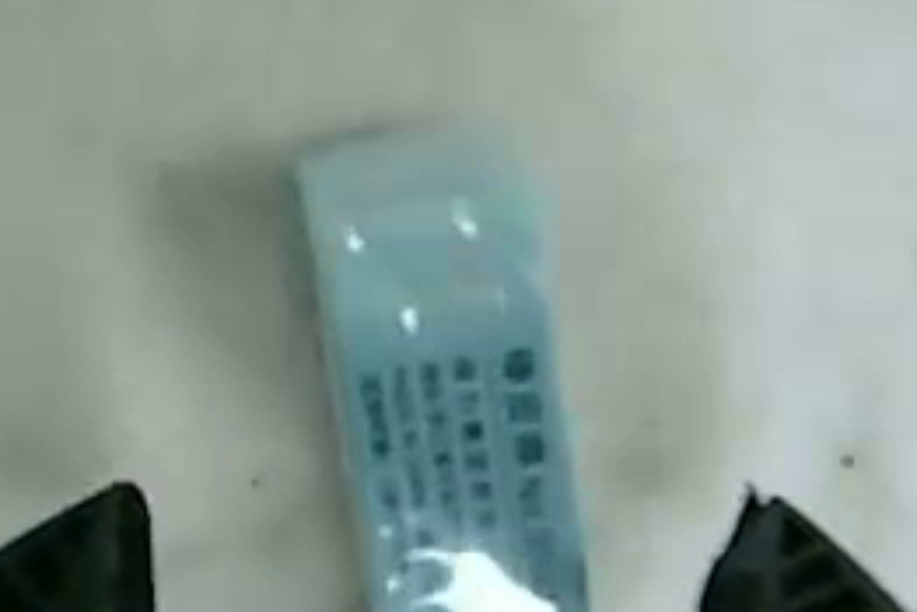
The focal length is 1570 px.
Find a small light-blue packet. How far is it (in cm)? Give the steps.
Location: (421, 222)
Endpoints: (360, 536), (575, 503)
Size in pixels = √((575 − 360)² + (536 − 503)²) = 218 px
Actual size ≈ 1.6 cm
Depth = focal length × actual size / size in pixels = 1570 × 1.6 / 218 = 11.5 cm
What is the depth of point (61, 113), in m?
0.123
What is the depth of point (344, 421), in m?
0.119
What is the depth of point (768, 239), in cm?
12.6
